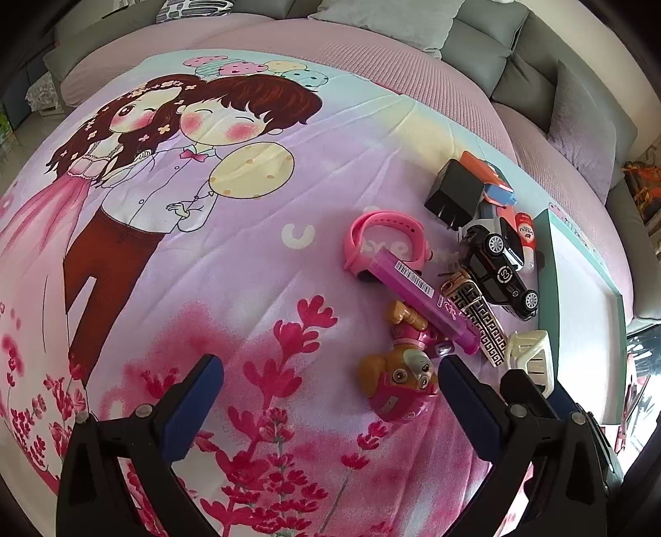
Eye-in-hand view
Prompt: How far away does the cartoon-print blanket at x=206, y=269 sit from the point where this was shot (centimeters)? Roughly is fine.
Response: 14

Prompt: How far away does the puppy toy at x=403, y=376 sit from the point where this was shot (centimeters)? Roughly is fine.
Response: 12

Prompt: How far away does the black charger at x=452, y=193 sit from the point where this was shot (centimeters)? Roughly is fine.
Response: 18

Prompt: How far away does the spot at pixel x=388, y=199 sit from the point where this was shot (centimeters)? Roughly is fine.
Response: 19

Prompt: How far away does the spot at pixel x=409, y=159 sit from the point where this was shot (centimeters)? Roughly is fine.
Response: 21

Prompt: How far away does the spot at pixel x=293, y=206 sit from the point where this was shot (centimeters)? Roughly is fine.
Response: 17

